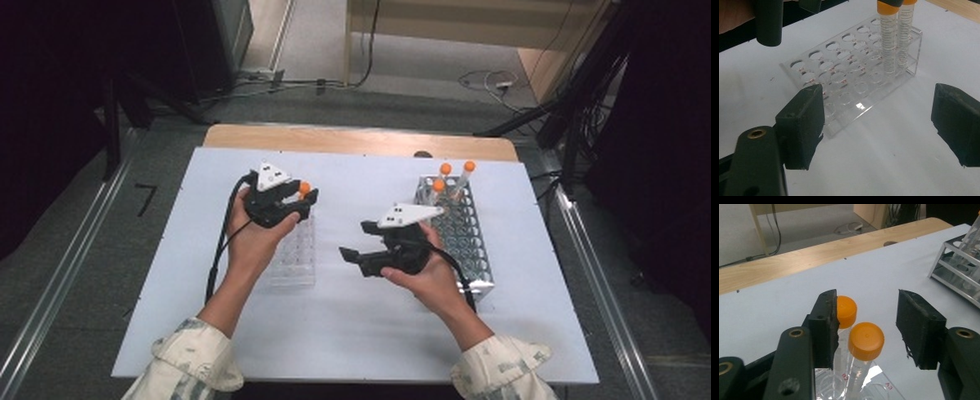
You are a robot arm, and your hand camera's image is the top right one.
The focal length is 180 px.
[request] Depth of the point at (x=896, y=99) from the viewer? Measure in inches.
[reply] 9.4in
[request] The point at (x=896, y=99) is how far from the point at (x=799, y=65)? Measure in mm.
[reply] 131mm
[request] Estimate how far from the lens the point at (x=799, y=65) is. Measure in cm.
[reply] 21.0cm
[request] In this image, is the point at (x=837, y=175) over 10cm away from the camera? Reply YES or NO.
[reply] YES
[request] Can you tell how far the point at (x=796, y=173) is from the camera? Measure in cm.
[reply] 20.2cm
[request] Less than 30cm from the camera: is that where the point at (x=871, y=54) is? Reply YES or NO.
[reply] YES
